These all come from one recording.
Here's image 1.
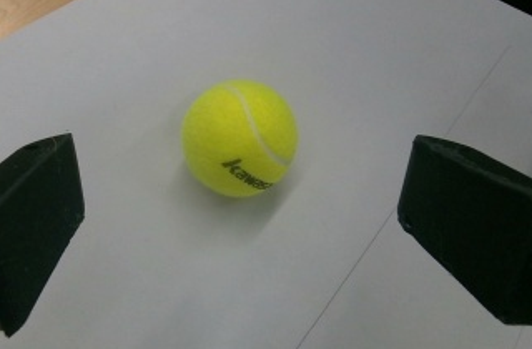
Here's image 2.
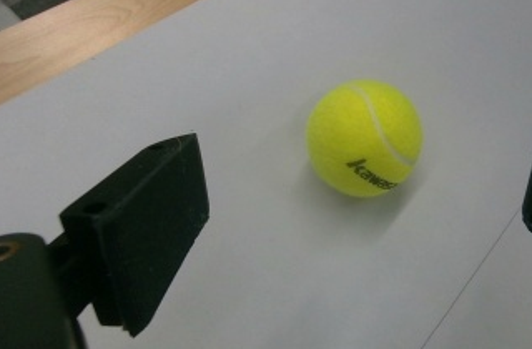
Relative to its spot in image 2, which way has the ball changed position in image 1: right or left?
left
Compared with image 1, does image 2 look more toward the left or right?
left
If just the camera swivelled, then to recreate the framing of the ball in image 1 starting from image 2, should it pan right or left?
right
